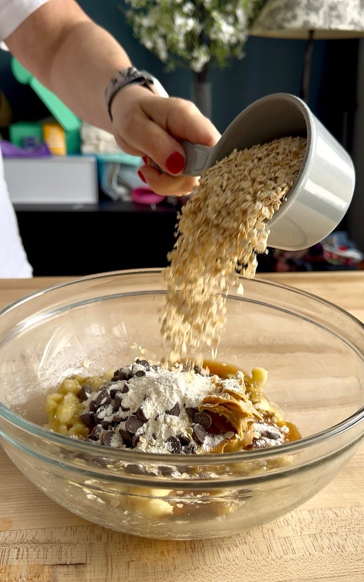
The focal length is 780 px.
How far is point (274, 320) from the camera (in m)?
0.566
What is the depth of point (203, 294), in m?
0.519
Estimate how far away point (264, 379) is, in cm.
54.2
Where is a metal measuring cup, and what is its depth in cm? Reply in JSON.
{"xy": [312, 179], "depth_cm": 49.8}
